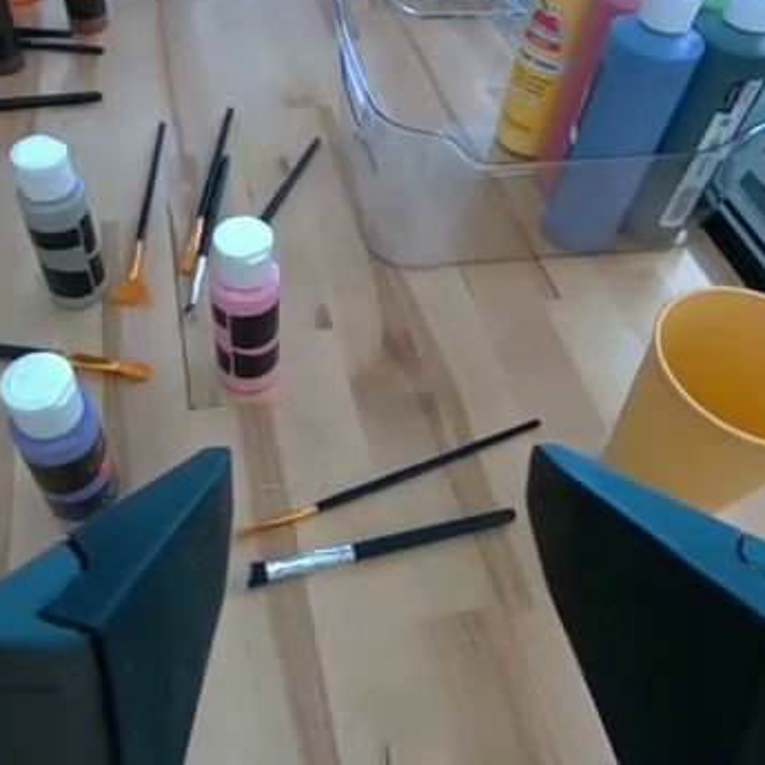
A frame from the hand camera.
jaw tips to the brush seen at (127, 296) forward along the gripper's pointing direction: 0.312 meters.
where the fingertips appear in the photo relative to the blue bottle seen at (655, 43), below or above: Below.
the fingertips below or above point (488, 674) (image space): Above.
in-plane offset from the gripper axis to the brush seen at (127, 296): 0.129 meters to the left; 0.057 meters down.
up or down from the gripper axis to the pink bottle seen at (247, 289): Down.
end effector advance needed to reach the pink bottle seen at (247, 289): 0.223 meters.
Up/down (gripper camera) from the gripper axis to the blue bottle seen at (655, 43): Up.
